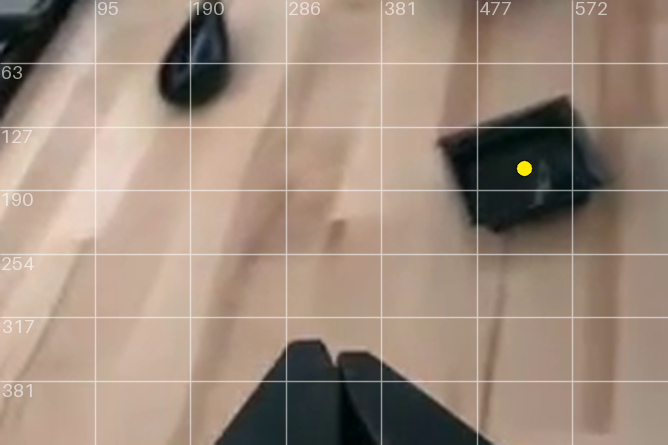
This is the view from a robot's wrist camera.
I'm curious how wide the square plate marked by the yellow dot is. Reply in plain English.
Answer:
Roughly 2.3 in.
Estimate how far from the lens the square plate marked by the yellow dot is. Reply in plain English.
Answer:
16.1 in from the camera.
